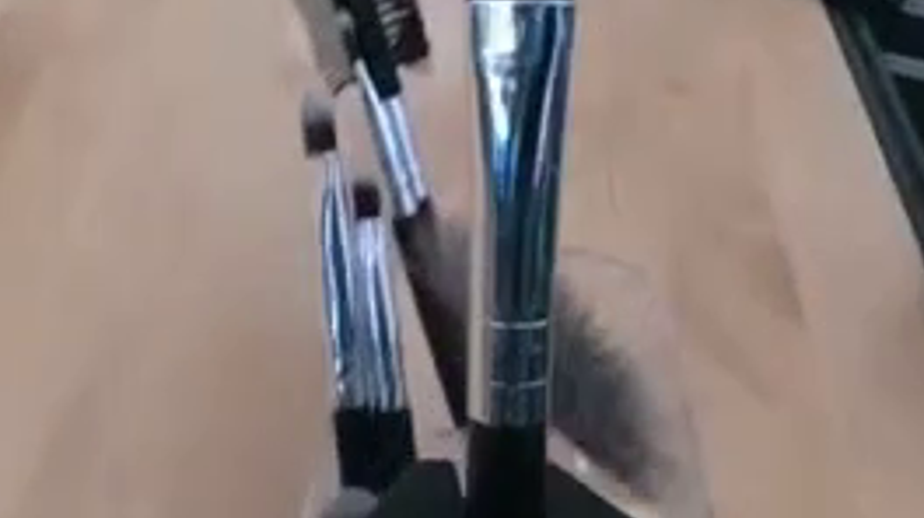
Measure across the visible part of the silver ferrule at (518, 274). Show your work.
Actual span ≈ 3.3 cm
Edges: (517, 425), (521, 2)
Span in the image = √((521 − 517)² + (425 − 2)²) = 423 px
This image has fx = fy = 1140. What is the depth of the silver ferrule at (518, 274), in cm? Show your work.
Depth = focal length × actual span / span in the image = 1140 × 3.3 / 423 = 8.9 cm
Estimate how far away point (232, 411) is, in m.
0.289
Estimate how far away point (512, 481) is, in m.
0.091
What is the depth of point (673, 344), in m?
0.348
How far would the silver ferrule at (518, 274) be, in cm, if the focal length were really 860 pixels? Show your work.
Depth = focal length × actual span / span in the image = 860 × 3.3 / 423 = 6.7 cm
